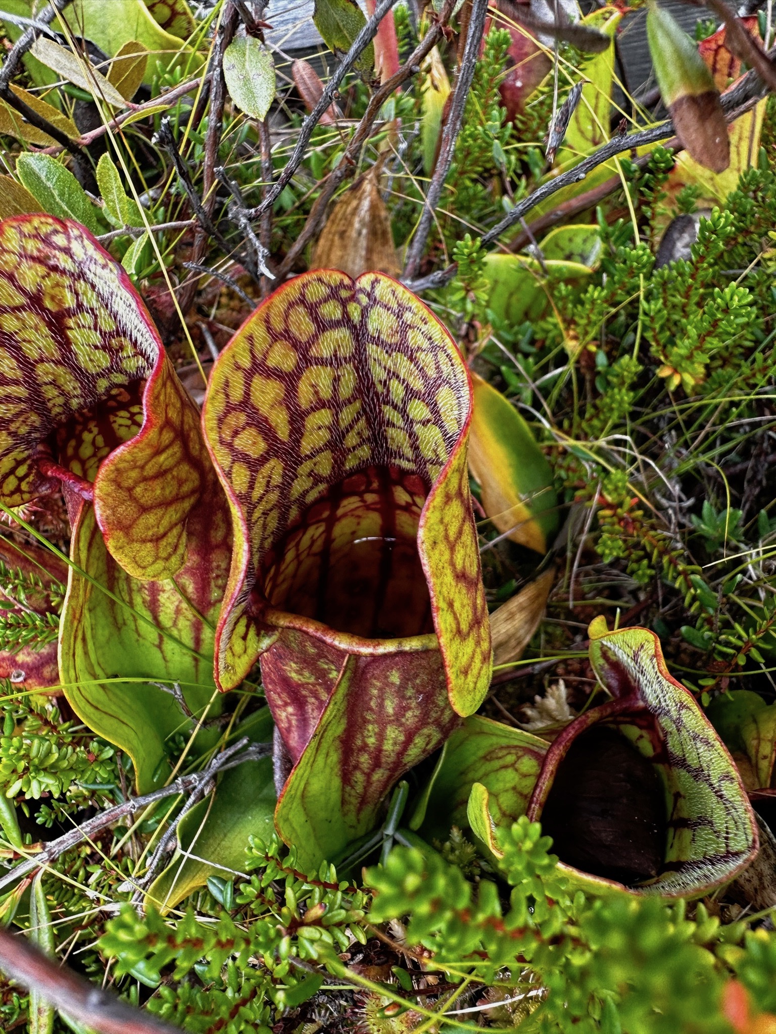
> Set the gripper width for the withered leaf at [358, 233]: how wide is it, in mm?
18 millimeters
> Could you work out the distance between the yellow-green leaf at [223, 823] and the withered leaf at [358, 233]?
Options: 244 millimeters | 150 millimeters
150 millimeters
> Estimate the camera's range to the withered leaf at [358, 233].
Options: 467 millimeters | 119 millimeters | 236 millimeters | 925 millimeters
236 millimeters
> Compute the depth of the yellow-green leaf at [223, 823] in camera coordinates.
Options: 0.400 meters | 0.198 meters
0.198 meters
